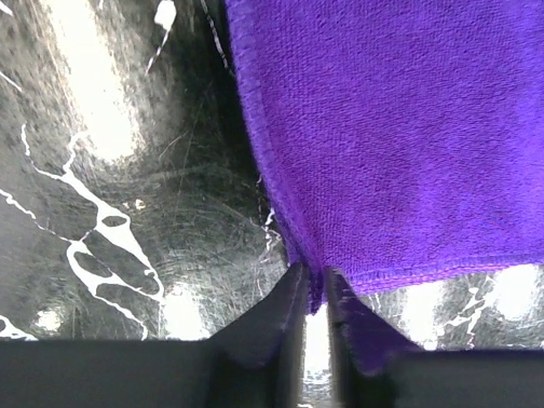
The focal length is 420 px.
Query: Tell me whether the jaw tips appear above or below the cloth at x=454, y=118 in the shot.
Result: below
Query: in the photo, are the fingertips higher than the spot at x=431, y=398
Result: yes
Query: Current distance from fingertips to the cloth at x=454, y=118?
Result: roughly 2.8 in
